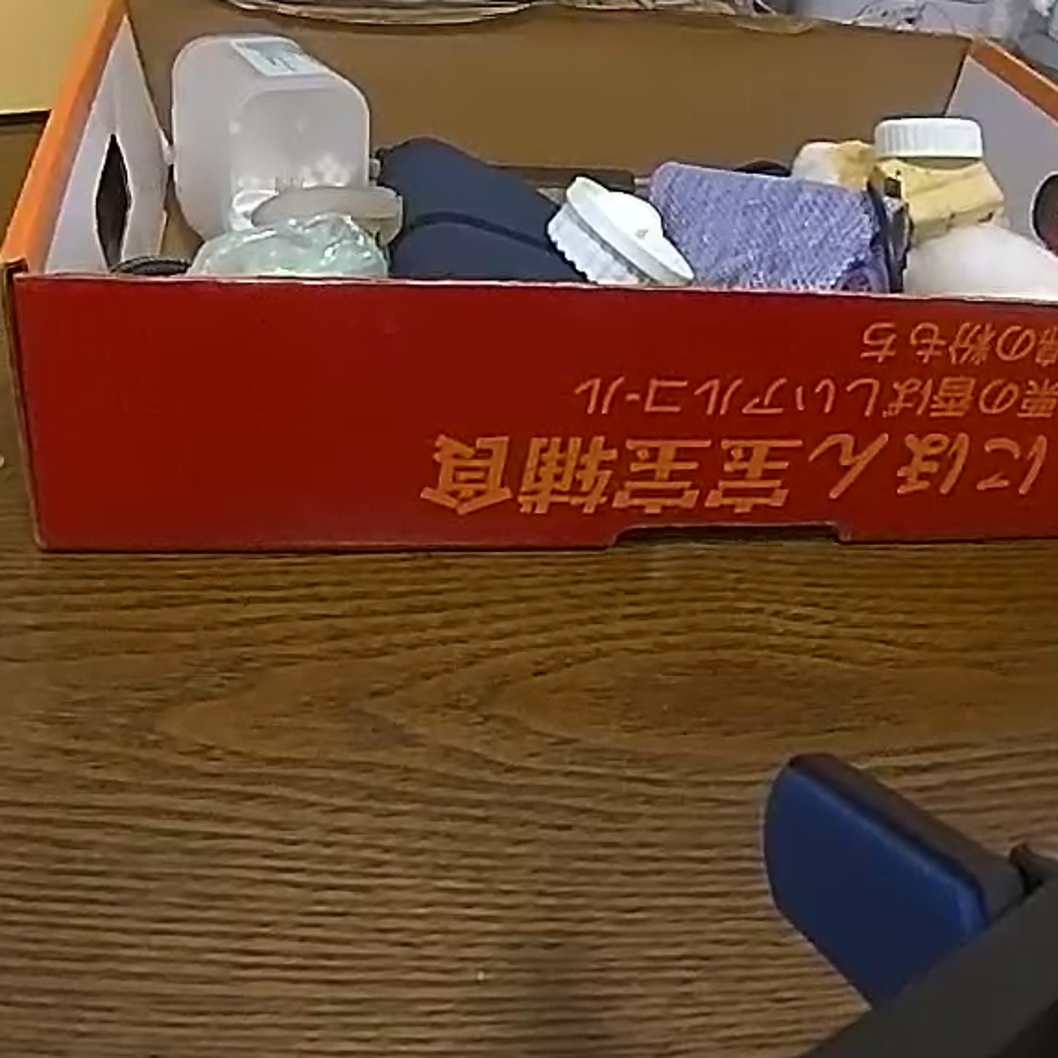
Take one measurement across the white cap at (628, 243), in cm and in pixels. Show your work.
Physical size ≈ 3.8 cm
Endpoints: (557, 217), (690, 267)
Size in pixels = √((690 - 557)² + (267 - 217)²) = 142 px
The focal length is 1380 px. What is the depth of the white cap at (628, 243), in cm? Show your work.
Distance = focal length × physical size / size in pixels = 1380 × 3.8 / 142 = 36.9 cm
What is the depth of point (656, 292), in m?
0.274
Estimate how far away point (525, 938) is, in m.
0.225
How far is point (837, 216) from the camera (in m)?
0.312
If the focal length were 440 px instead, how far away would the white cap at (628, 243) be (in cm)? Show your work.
Distance = focal length × physical size / size in pixels = 440 × 3.8 / 142 = 11.8 cm
